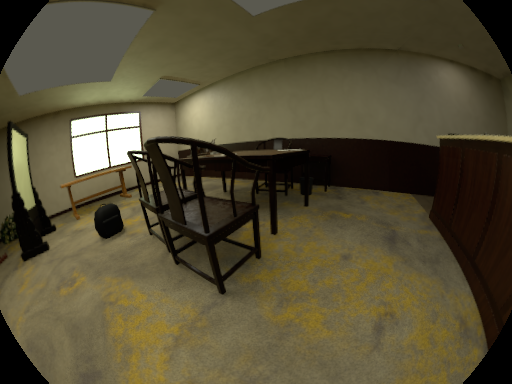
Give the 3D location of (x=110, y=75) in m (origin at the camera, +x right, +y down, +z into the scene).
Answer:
(-2.858, -2.288, 1.876)

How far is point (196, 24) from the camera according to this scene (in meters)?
1.458

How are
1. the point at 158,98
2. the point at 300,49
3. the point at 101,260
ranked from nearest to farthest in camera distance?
the point at 101,260 → the point at 300,49 → the point at 158,98

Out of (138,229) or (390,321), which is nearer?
(390,321)

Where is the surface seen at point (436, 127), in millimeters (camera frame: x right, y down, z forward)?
(3248, -1161, 1634)

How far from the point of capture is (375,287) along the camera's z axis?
2.584ft

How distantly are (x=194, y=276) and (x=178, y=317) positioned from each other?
38.1cm

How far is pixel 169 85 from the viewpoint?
3.426 metres

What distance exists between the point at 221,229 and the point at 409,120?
3.436 metres

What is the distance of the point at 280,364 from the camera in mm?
467

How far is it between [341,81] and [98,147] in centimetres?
623.3

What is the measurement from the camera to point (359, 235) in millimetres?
1407

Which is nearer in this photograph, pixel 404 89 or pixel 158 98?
pixel 404 89

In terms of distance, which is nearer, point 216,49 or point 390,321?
point 390,321

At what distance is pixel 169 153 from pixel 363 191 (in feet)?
19.247

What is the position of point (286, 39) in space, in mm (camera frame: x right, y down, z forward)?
(532, -2658, 2083)

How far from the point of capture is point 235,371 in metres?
0.439

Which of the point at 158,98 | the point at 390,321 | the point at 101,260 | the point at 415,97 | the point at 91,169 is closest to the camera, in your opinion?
the point at 390,321

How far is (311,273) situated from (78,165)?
5.702 meters

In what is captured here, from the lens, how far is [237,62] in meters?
2.960

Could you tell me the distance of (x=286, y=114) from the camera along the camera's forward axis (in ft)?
10.679

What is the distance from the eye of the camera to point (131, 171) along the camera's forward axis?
4.265m

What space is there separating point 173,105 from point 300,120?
15.495 ft
